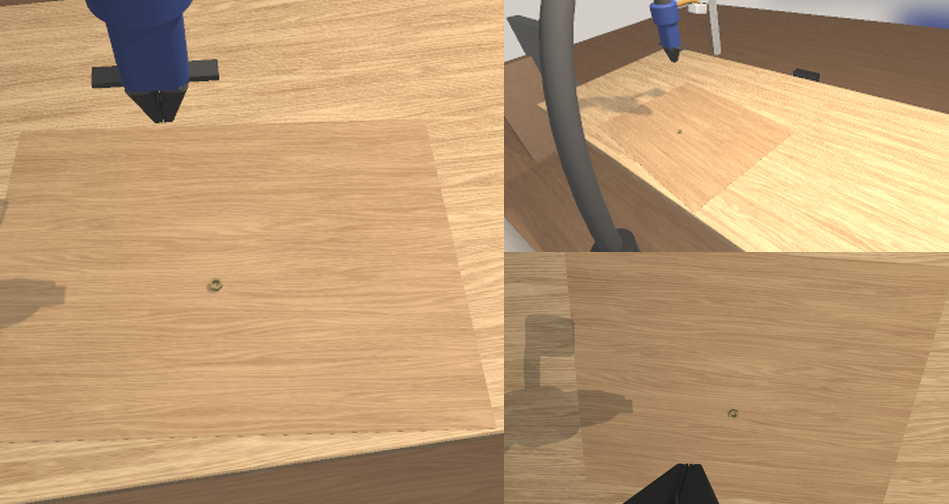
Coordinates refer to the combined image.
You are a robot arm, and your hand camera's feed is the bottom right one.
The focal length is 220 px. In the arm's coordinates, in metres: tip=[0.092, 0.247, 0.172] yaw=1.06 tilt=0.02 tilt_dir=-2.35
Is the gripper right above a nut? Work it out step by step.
Nut: at (732, 416)
Spot straight below the gripper: (719, 381)
Gap right in the image ≈ 0.021 m
Gap up in the image ≈ -0.055 m
Image right, in the arm's axes = (cos(yaw), sin(yaw)) = (cos(1.06), sin(1.06)) = (0.489, 0.872)
Image up, in the arm's axes = (-sin(yaw), cos(yaw)) = (-0.872, 0.489)
Move = gap right · image right + gap up · image up = 0.021 · (0.489, 0.872) + (-0.055) · (-0.872, 0.489) = (0.058, -0.009) m
Goal = tip + move = (0.092, 0.247) + (0.058, -0.009) = (0.150, 0.238) m
Length of the move = √(0.058² + (-0.009)²) = 0.059 m
Lined up (within 0.02 m)? 0.059 ≥ 0.02, so no
